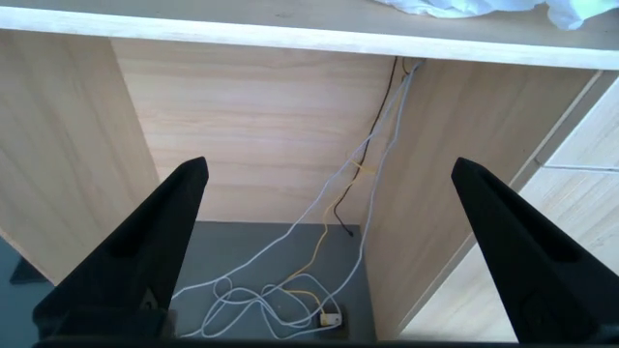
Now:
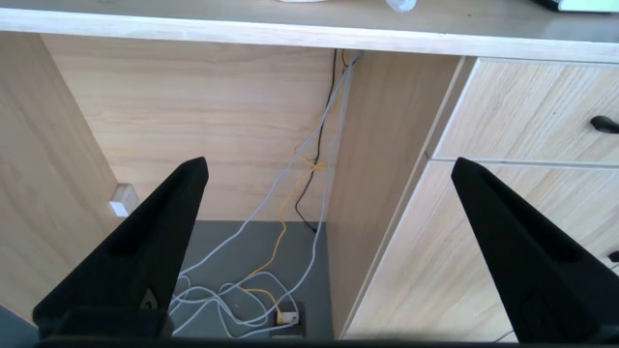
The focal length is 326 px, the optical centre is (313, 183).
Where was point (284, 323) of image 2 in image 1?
[328, 324]
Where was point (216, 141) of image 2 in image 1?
[264, 144]
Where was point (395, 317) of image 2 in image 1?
[455, 318]
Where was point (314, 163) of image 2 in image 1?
[361, 167]
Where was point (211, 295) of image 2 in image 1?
[254, 296]
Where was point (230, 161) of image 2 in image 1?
[275, 164]
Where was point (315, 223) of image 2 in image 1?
[354, 226]
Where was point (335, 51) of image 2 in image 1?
[395, 59]
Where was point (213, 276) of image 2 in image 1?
[255, 278]
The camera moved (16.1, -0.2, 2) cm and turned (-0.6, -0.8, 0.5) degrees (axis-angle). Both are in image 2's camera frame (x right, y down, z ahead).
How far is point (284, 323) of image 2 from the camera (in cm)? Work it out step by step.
Same point in image 1: (328, 324)
Lens distortion: small
With the camera's turn undone = (328, 324) rotated by (0.6, 0.8, -0.5) degrees = (334, 320)
Parallax in x = 334 - 284 = 50 px
Pixels from centre = 334 - 313 = 21 px
Depth = (focal length * move right - pixels from centre * move ahead) / parallax = (326 * 16.1 - 21 * 2) / 50 = (5248.6 - 42) / 50 = 5206.6 / 50 = 104.1 cm
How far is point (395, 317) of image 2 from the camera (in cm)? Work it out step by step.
Same point in image 1: (455, 318)
Lens distortion: small
With the camera's turn undone = (455, 318) rotated by (0.6, 0.8, -0.5) degrees = (461, 314)
Parallax in x = 461 - 395 = 66 px
Pixels from centre = 461 - 313 = 148 px
Depth = (focal length * move right - pixels from centre * move ahead) / parallax = (326 * 16.1 - 148 * 2) / 66 = (5248.6 - 296) / 66 = 4952.6 / 66 = 75.0 cm
